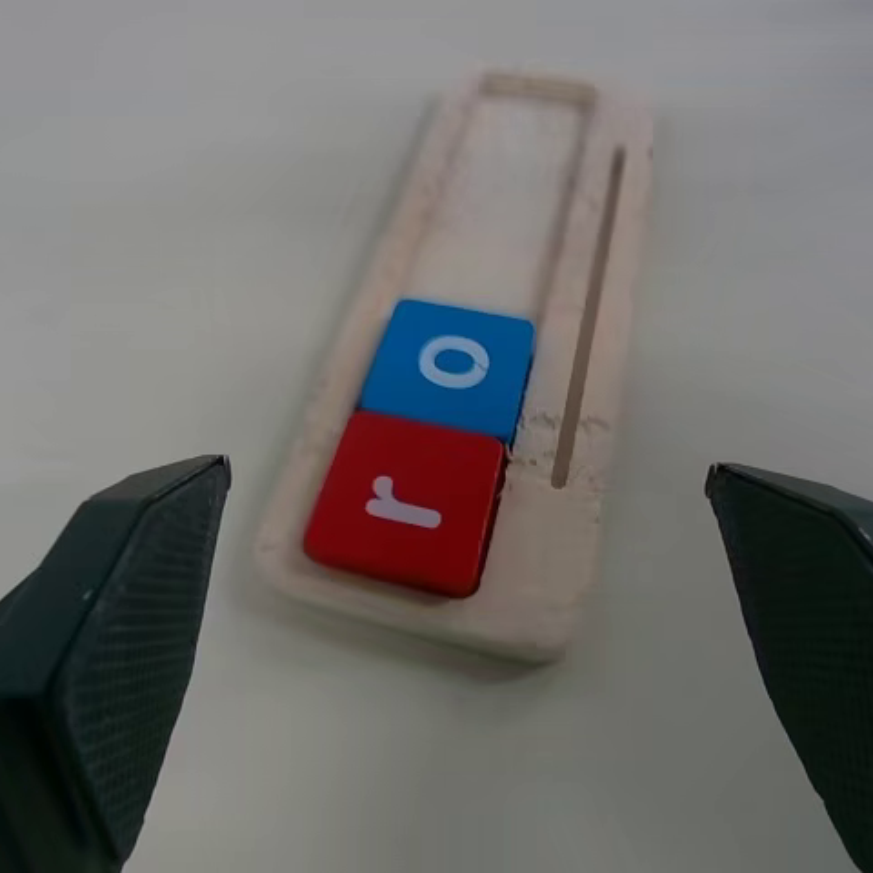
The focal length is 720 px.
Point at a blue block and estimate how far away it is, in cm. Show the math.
Location: (450, 364)
Edge pixels: (379, 349), (525, 383)
Span in the image = √((525 - 379)² + (383 - 349)²) = 150 px
Real span ≈ 3.2 cm
Depth = focal length × real span / span in the image = 720 × 3.2 / 150 = 15.4 cm
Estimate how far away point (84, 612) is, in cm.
6.1
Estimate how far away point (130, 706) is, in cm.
6.8
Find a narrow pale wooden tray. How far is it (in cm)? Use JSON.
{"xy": [519, 217], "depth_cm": 18.8}
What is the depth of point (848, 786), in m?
0.070
